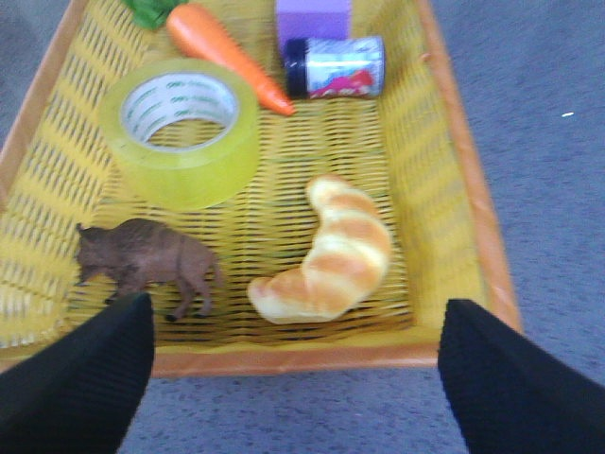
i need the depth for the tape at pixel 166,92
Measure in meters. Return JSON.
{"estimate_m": 0.367}
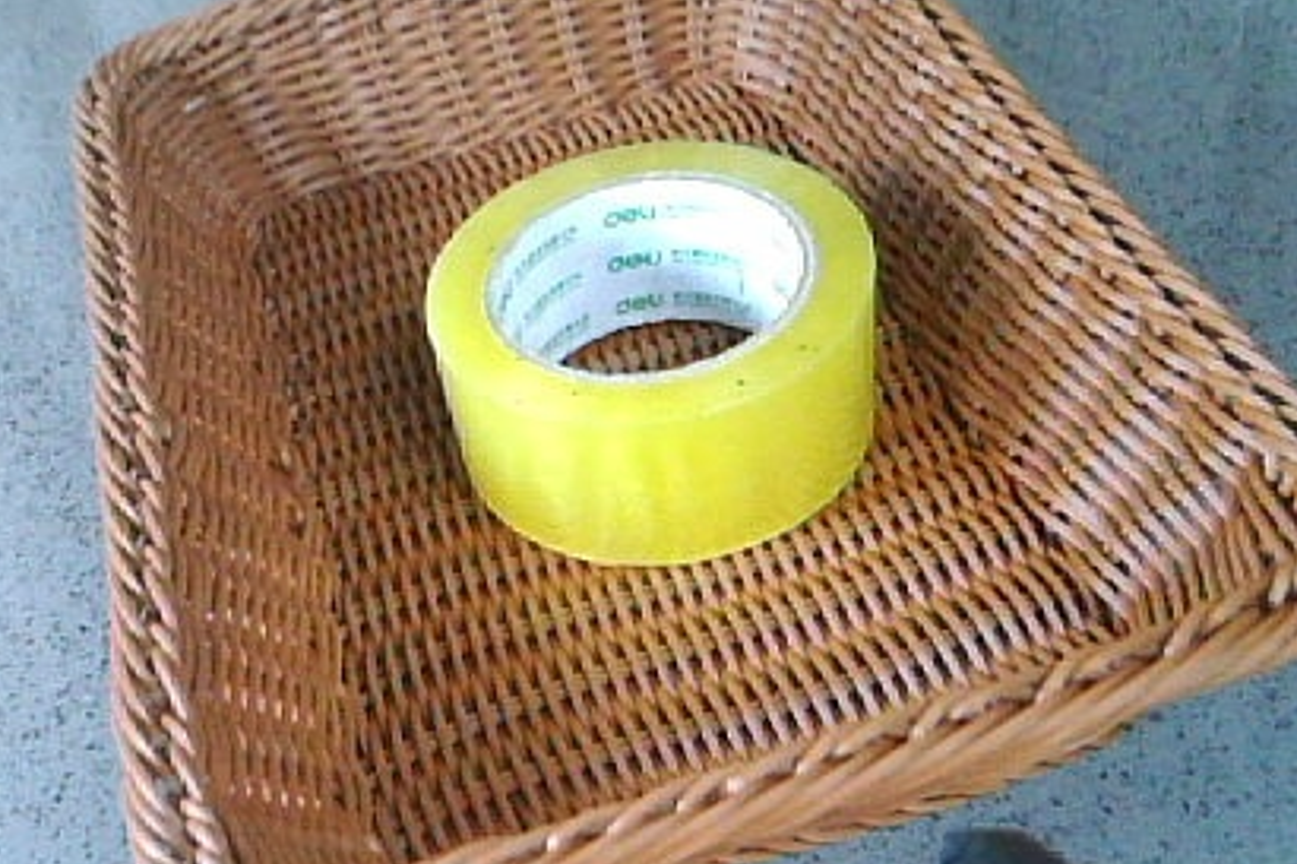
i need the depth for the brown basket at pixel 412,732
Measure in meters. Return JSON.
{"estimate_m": 0.357}
